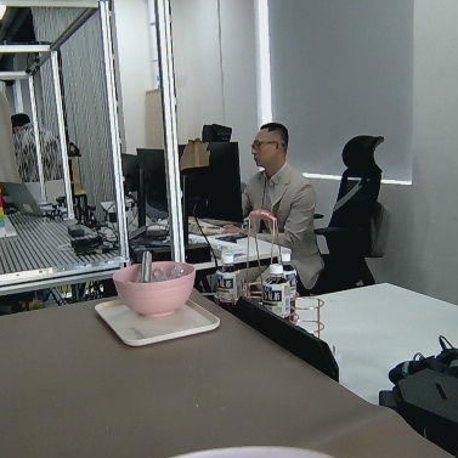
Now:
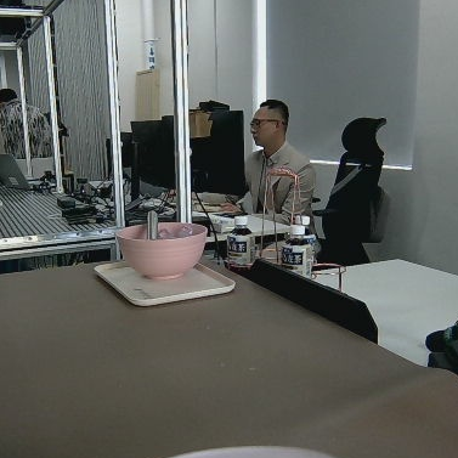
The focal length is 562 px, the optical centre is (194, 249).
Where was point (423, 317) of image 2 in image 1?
[395, 346]
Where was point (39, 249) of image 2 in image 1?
[50, 281]
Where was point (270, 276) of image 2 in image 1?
[250, 314]
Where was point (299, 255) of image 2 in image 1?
[278, 293]
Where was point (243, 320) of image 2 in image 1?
[222, 359]
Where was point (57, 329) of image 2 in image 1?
[57, 371]
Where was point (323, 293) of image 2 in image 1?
[293, 332]
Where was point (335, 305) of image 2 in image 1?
[302, 344]
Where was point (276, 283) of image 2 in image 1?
[256, 320]
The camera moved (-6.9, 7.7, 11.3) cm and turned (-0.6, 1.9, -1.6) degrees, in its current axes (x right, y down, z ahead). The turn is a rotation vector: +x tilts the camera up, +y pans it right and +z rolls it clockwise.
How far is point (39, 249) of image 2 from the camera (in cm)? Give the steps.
In image 1: (50, 281)
Lens distortion: small
With the camera's turn undone = (50, 281) rotated by (0.6, -1.9, 1.6) degrees = (29, 271)
Disparity in y = 271 − 249 = 22 px
Pixels from centre = 271 − 249 = 22 px
Depth = (focal length × move down − pixels from centre × move ahead) ÷ disparity = (562 × 7.7 − 22 × 11.3) ÷ 22 = (4327.4 − 248.6) ÷ 22 = 4078.8 ÷ 22 = 185.4 cm
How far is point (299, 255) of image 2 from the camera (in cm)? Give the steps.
In image 1: (278, 293)
Lens distortion: small
With the camera's turn undone = (278, 293) rotated by (0.6, -1.9, 1.6) degrees = (258, 289)
Disparity in x = 258 − 299 = -41 px
Pixels from centre = 258 − 194 = 64 px
Depth = (focal length × move right − pixels from centre × move ahead) ÷ disparity = (562 × (-6.9) − 64 × 11.3) ÷ (-41) = (-3877.8 − 723.2) ÷ (-41) = -4601 ÷ (-41) = 112.2 cm
